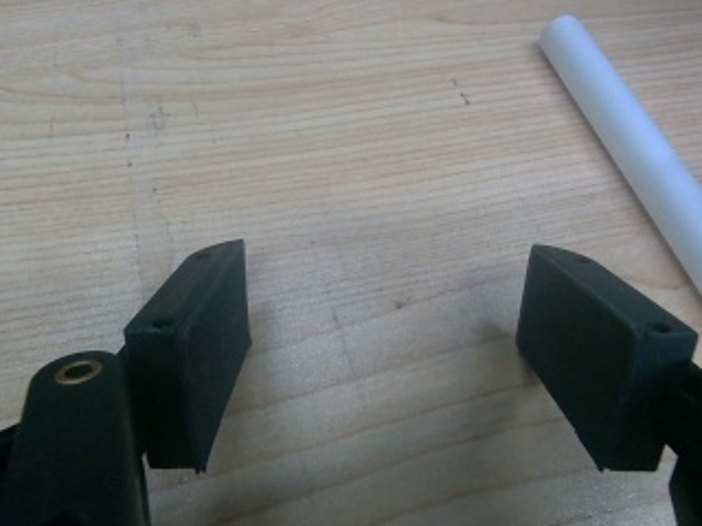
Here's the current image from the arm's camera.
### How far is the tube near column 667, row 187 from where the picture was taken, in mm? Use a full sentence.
Seen from the camera, the tube near column 667, row 187 lies at a depth of 121 mm.

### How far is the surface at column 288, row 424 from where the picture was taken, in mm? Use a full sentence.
Seen from the camera, the surface at column 288, row 424 lies at a depth of 97 mm.

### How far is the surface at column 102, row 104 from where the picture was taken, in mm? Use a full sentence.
Seen from the camera, the surface at column 102, row 104 lies at a depth of 138 mm.

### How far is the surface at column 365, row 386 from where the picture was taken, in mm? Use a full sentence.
Seen from the camera, the surface at column 365, row 386 lies at a depth of 101 mm.

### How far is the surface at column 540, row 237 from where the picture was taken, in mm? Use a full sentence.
Seen from the camera, the surface at column 540, row 237 lies at a depth of 120 mm.

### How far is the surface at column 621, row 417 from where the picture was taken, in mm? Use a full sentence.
Seen from the camera, the surface at column 621, row 417 lies at a depth of 68 mm.

